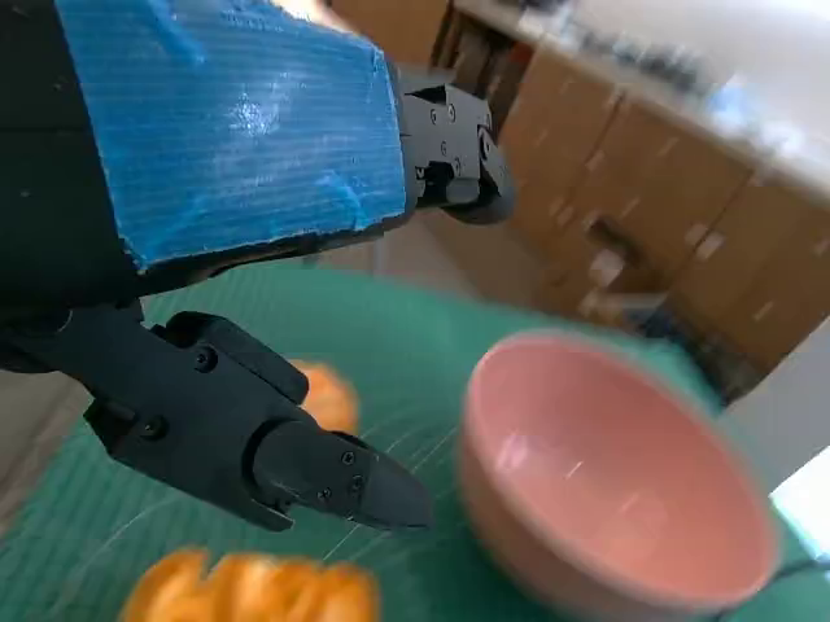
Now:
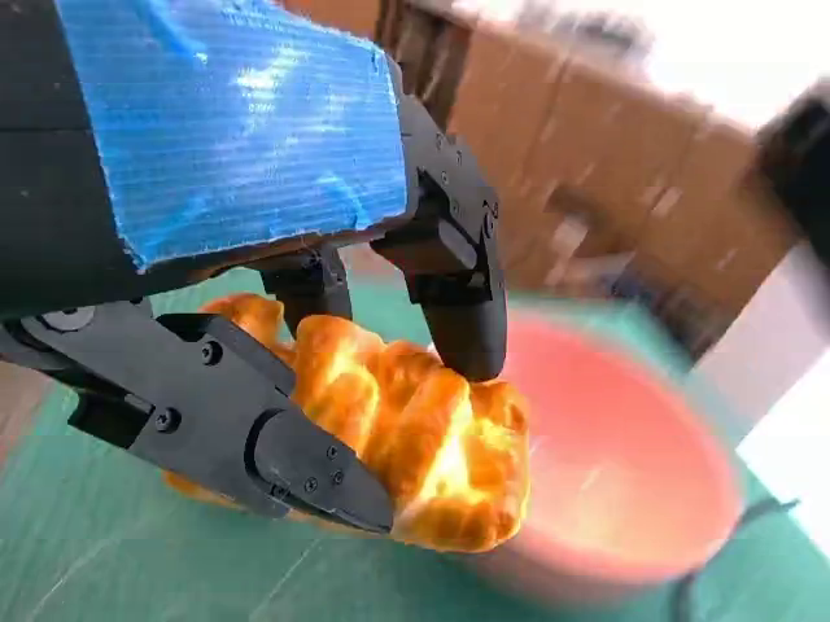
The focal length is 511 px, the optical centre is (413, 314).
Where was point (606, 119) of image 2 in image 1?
[657, 155]
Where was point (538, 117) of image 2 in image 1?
[589, 145]
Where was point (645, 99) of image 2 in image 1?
[700, 139]
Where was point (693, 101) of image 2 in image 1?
[754, 144]
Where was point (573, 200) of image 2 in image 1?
[612, 235]
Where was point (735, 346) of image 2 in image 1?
[770, 398]
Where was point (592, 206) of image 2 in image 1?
[632, 240]
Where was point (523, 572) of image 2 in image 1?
[560, 583]
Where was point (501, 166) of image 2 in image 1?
[545, 189]
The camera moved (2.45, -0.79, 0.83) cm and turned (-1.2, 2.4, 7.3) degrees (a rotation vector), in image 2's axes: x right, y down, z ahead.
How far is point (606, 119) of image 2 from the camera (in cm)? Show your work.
Match in image 1: (657, 155)
Lens distortion: small
With the camera's turn undone = (657, 155) rotated by (1.2, -2.4, -7.3) degrees = (611, 118)
Parallax in x = 611 − 606 = 5 px, too small to triangulate
Depth by eye ≈ 191.9 cm
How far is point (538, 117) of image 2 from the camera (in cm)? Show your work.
Match in image 1: (589, 145)
Lens distortion: small
With the camera's turn undone = (589, 145) rotated by (1.2, -2.4, -7.3) degrees = (543, 116)
Parallax in x = 543 − 538 = 5 px, too small to triangulate
Depth by eye ≈ 216.5 cm
